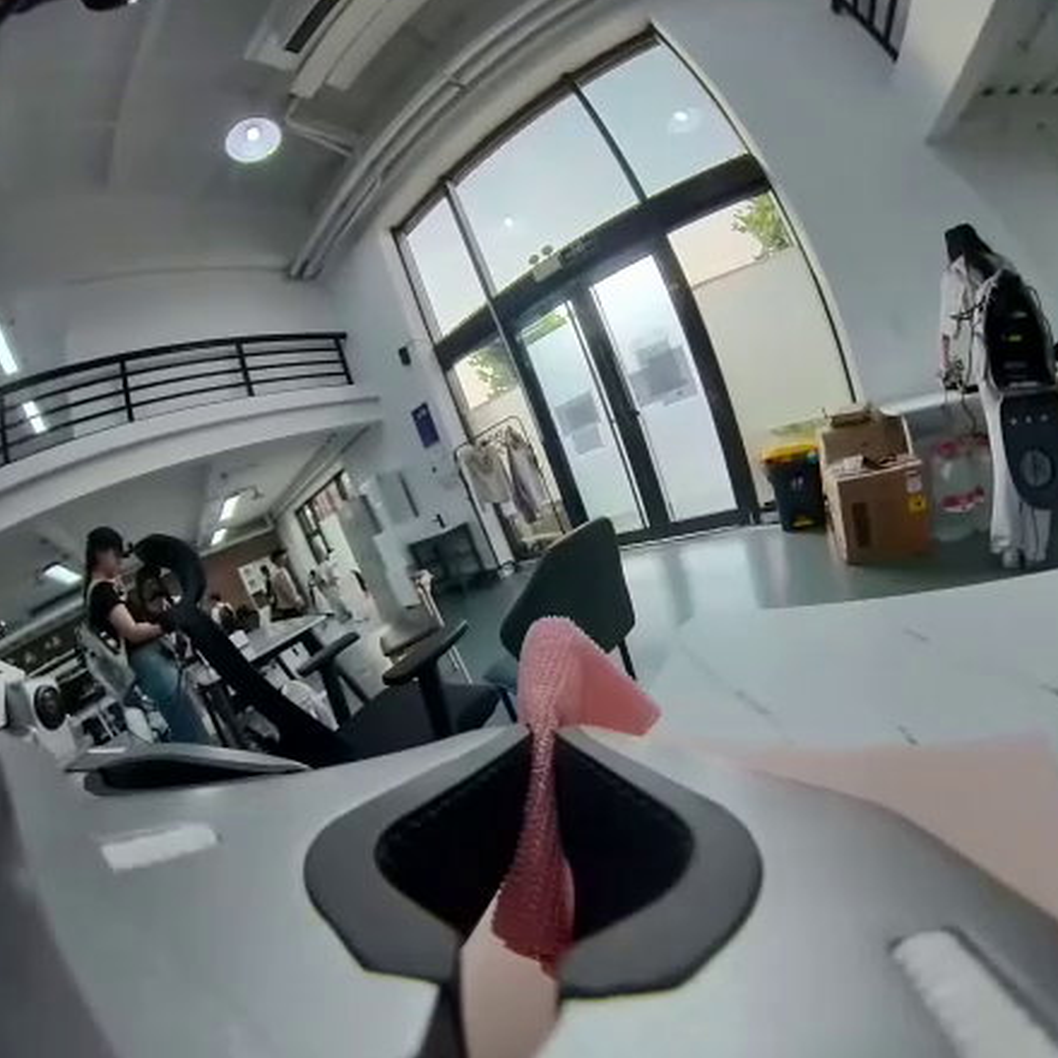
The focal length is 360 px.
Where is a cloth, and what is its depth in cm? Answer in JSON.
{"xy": [484, 467], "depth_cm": 342.7}
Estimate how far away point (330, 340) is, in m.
3.78
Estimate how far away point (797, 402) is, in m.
2.18
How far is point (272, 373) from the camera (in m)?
3.26
